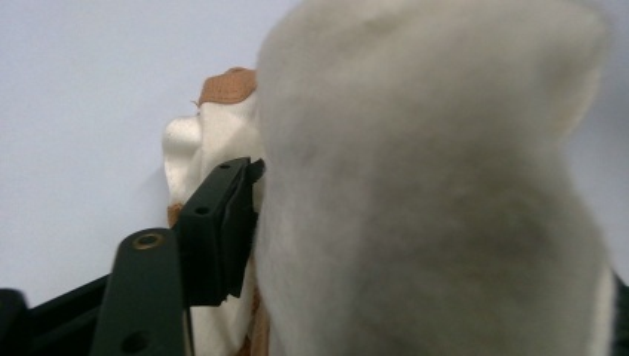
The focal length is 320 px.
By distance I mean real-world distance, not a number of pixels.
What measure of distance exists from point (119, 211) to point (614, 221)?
0.204 meters

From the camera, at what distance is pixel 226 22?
0.175 m

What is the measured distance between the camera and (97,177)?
128 millimetres

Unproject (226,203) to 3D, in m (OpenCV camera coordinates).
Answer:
(-0.020, 0.006, 0.074)

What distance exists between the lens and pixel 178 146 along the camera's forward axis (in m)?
0.096

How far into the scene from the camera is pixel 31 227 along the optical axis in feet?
0.382

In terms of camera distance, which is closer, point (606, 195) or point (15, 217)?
point (15, 217)

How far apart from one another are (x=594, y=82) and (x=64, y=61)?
27.5 cm

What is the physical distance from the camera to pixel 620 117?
0.544ft

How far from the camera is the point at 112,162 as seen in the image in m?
0.131

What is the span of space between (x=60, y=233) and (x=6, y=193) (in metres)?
0.029

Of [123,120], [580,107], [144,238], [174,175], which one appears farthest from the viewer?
[580,107]

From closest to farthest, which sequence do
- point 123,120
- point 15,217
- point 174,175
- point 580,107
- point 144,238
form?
1. point 144,238
2. point 174,175
3. point 15,217
4. point 123,120
5. point 580,107

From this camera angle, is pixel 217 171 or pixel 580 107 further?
pixel 580 107

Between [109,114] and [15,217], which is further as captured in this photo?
[109,114]

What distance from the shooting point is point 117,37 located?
0.163m

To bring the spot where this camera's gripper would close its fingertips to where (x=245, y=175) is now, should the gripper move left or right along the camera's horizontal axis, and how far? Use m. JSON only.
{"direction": "left", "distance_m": 0.028}

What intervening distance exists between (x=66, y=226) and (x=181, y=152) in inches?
2.41

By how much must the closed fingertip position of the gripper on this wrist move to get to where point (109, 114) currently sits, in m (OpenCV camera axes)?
(-0.101, -0.030, 0.030)

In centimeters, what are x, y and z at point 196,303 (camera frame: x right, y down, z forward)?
(-2.6, 2.7, 7.0)

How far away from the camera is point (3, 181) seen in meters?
0.124

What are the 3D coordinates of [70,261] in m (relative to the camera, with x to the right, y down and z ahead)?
(-0.086, 0.029, 0.112)

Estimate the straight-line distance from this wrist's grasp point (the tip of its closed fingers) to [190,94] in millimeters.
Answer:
88

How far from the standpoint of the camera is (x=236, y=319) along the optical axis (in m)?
0.081

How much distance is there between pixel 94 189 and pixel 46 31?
98 millimetres

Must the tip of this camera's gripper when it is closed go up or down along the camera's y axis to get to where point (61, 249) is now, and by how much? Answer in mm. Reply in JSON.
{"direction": "down", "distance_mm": 24}
